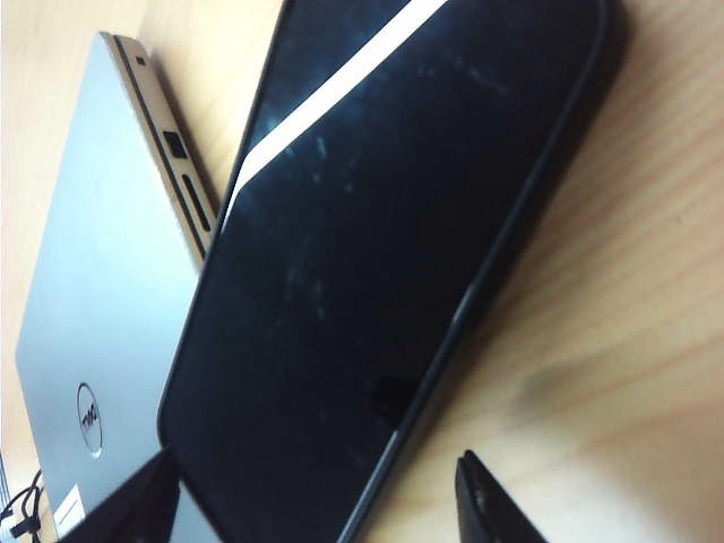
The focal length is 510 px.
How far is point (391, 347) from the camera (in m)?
0.110
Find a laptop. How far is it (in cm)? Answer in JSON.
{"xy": [131, 220], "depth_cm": 20.7}
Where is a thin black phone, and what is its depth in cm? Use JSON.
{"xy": [415, 127], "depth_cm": 10.3}
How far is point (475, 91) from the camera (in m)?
0.095
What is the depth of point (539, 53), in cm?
8.7
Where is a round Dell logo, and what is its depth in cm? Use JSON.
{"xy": [88, 415], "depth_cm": 28.0}
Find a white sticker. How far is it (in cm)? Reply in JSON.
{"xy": [69, 514], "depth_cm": 33.6}
